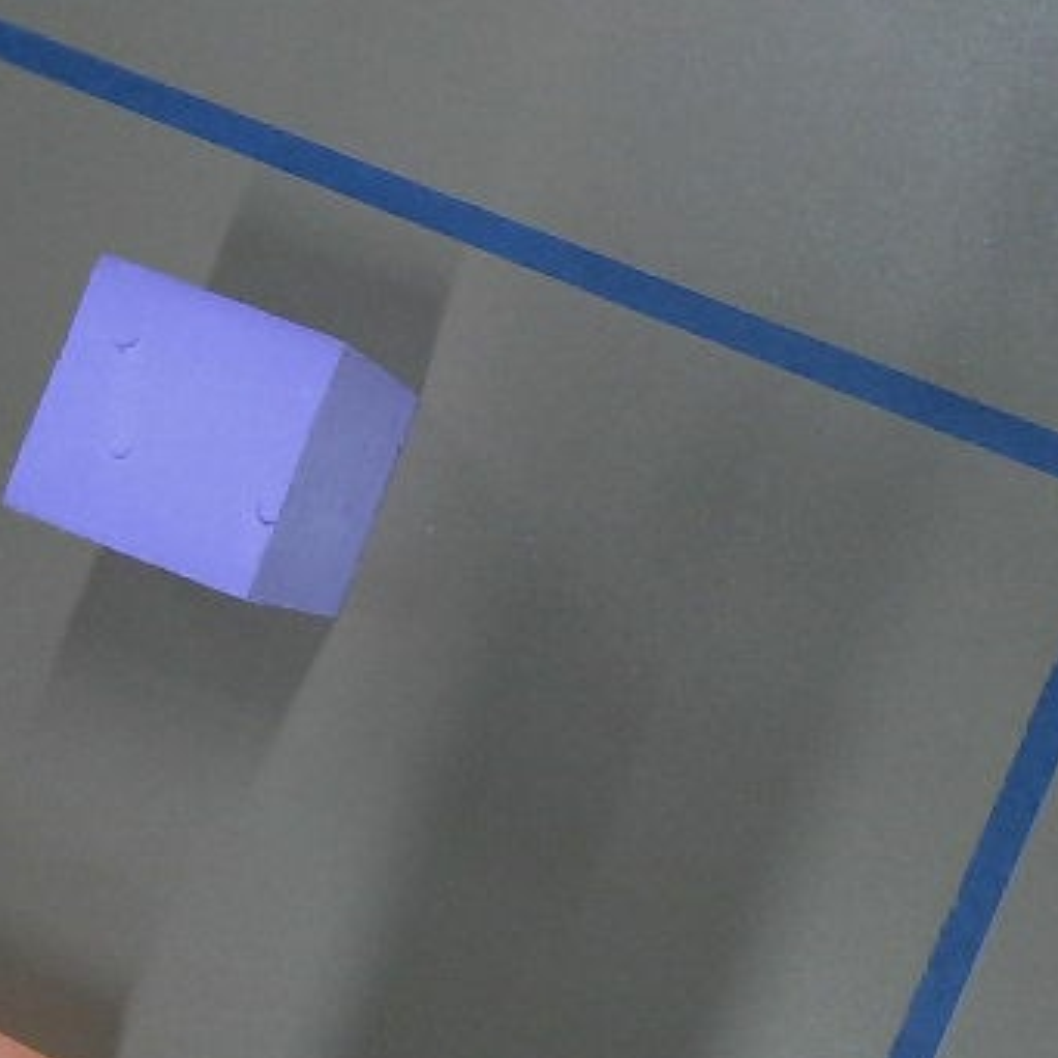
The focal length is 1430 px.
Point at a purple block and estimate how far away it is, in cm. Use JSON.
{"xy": [212, 435], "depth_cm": 30.8}
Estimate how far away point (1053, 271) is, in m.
0.348
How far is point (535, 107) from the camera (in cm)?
36.6
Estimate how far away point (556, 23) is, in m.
0.367
